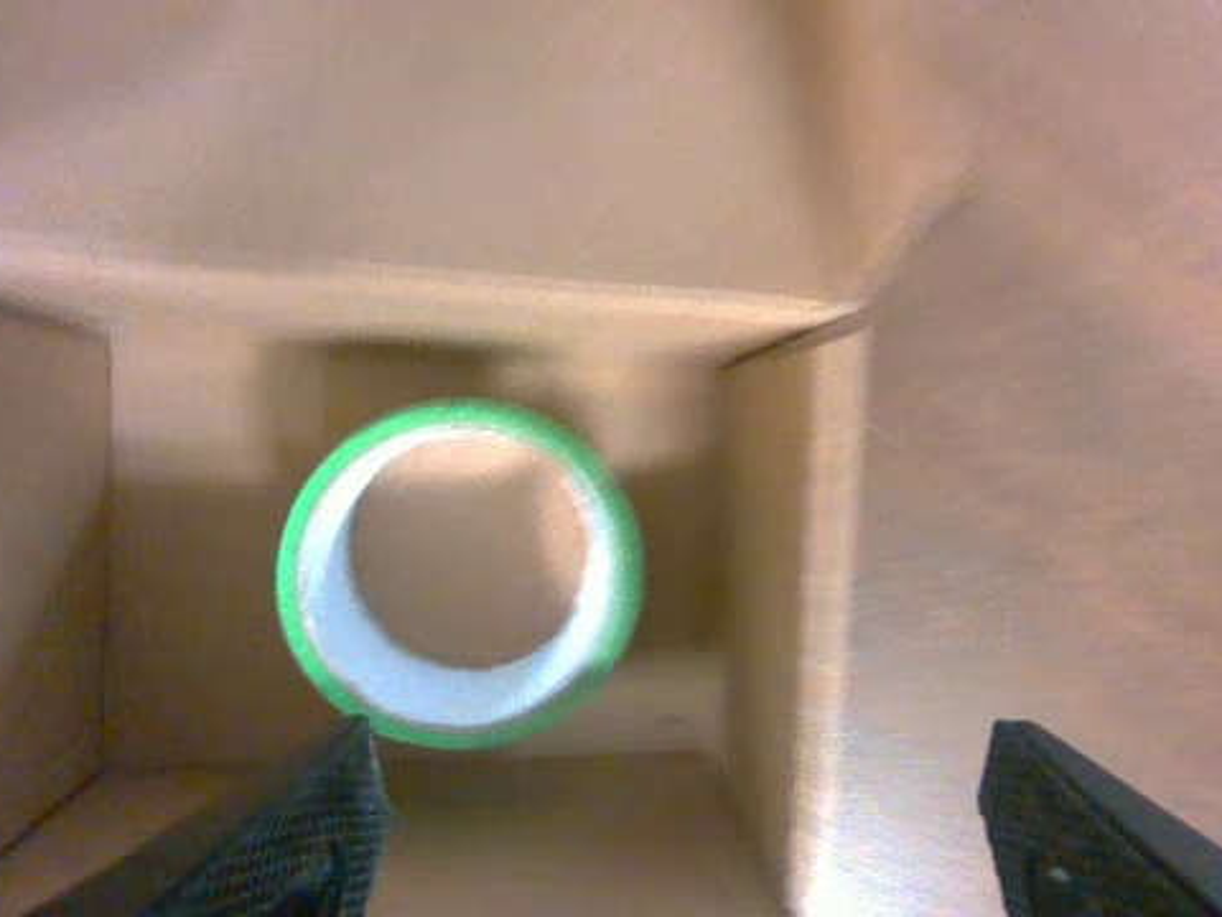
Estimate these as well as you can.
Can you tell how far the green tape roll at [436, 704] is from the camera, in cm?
Roughly 23.4 cm

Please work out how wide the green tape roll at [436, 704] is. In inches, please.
Roughly 3.8 in

